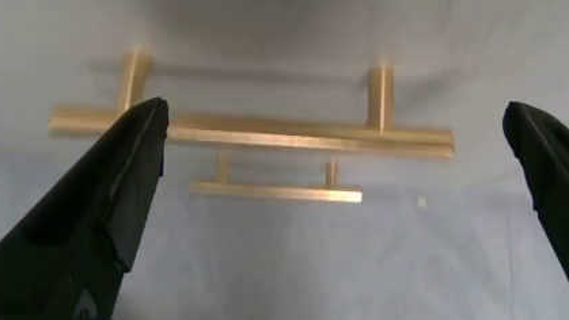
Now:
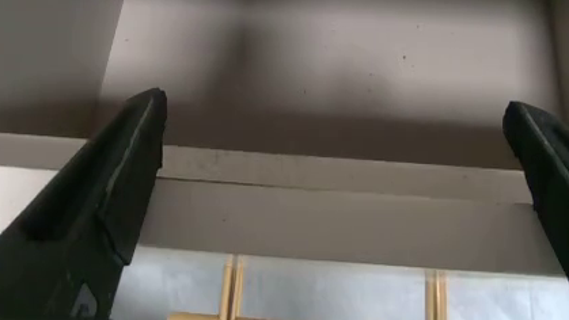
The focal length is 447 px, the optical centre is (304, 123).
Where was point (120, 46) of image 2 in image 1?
out of view
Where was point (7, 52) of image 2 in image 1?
out of view
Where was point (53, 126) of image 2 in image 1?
out of view
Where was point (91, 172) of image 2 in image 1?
on the gripper
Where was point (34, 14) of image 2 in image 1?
out of view
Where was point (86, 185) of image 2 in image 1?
on the gripper
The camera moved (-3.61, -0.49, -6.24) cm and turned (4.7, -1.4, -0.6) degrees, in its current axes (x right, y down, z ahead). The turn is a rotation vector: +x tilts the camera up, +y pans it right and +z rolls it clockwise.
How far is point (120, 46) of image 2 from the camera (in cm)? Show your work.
Match in image 1: out of view, so can't triangulate
Depth by eye ≈ 31.8 cm
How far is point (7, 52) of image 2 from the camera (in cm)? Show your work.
Match in image 1: out of view, so can't triangulate
Depth by eye ≈ 20.7 cm
